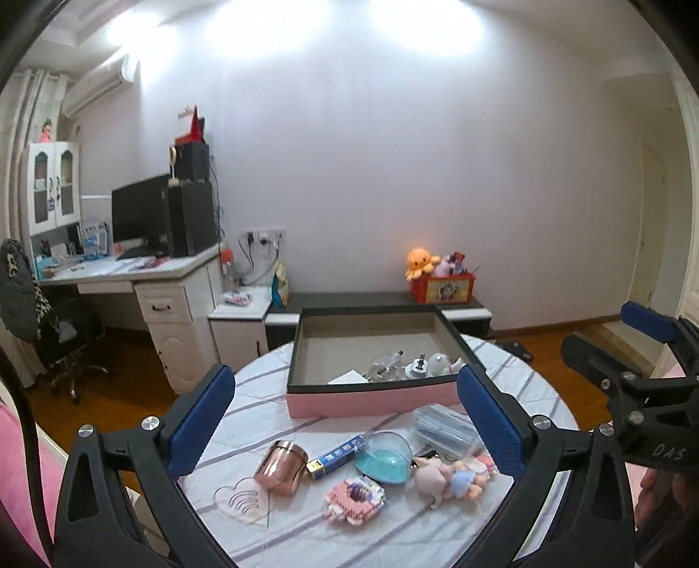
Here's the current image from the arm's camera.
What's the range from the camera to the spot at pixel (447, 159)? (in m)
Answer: 1.310 m or so.
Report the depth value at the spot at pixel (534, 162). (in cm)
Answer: Its depth is about 129.5 cm.
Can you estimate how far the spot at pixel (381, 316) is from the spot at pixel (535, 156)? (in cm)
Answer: I'd say 168.8 cm.
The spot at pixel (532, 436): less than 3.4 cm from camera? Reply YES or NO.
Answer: NO.
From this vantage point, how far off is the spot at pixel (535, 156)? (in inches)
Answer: About 50.4 in from the camera.
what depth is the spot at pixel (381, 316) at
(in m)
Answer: The camera is 0.529 m from the spot at pixel (381, 316).
